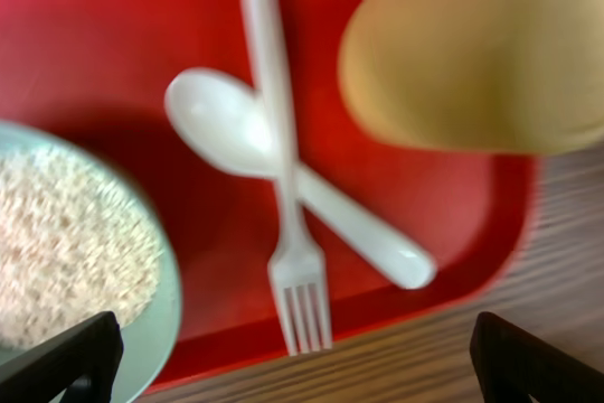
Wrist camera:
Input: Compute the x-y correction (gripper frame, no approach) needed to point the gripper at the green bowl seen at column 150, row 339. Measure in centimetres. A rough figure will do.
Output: The in-plane displacement from the gripper axis to the green bowl seen at column 150, row 339 amounts to 6 centimetres left and 4 centimetres down.
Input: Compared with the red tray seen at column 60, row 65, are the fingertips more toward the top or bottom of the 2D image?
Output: The fingertips are nearer the bottom of the 2D image than the red tray seen at column 60, row 65.
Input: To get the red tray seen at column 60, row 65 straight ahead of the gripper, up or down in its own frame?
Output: To aim directly at the red tray seen at column 60, row 65, the end effector must shift, in its own frame, up.
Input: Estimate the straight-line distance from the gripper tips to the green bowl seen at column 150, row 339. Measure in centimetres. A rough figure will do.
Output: Around 8 centimetres to the green bowl seen at column 150, row 339.
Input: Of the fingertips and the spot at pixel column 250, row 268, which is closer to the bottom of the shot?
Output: The fingertips are nearer the bottom of the shot than the spot at pixel column 250, row 268.
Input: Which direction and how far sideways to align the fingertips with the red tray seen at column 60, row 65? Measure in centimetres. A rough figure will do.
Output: 9 centimetres left to line up with the red tray seen at column 60, row 65.
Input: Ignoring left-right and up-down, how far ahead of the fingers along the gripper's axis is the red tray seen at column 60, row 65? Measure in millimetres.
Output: About 77 millimetres.
